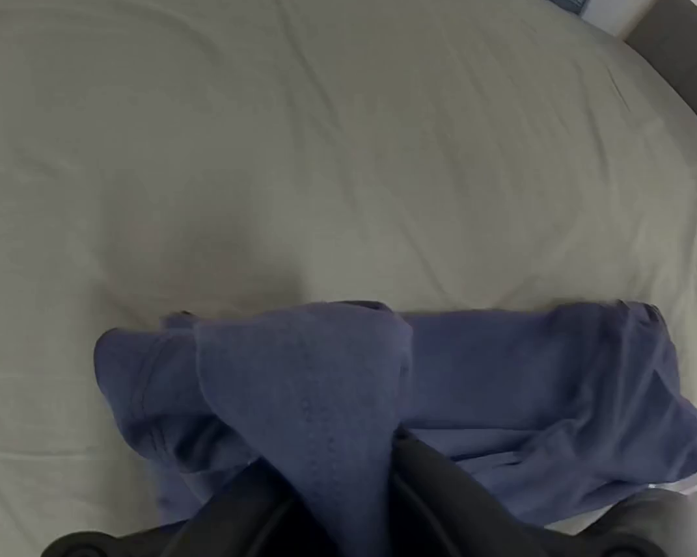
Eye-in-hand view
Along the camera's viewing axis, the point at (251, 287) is 22.1 centimeters out.
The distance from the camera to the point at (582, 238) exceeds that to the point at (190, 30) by 4.8 centimeters.
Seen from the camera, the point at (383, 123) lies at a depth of 30.8 centimeters.
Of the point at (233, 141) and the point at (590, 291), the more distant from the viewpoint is the point at (590, 291).
